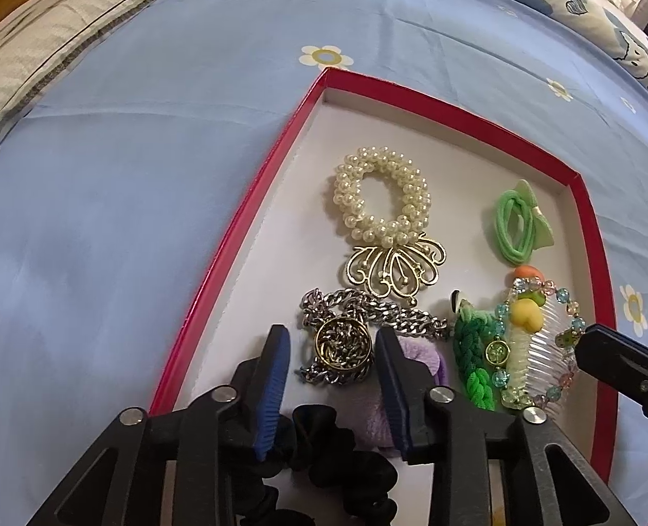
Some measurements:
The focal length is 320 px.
Input: Which one is less deep in the scene, the black scrunchie seen at (337, 472) or the pearl scrunchie seen at (380, 197)?
Output: The black scrunchie is closer.
Input: Quick one: depth of the red-rimmed tray seen at (244, 220)? Report lengths in inches.
Output: Depth: 5.1 in.
Input: How far away from the viewer does the gold filigree clip seen at (396, 266) sit? Report lengths in inches.
Output: That's 5.9 in.
Input: Camera distance of the spot at pixel (395, 91)? Report lengths in inches.
Output: The depth is 7.4 in.
